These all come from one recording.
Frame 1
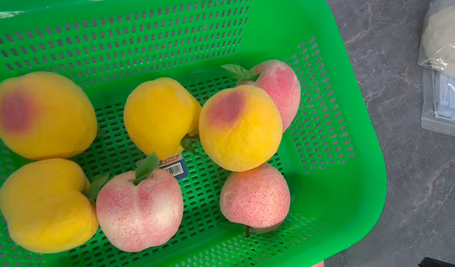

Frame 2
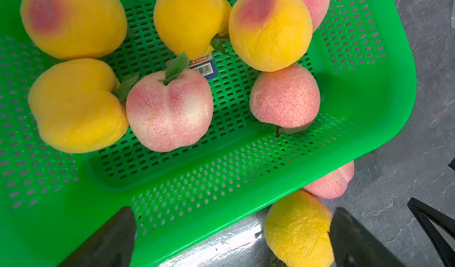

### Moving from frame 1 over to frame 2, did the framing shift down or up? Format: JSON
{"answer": "down"}

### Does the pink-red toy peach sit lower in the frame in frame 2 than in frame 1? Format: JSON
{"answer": "no"}

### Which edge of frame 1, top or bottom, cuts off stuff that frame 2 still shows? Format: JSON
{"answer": "bottom"}

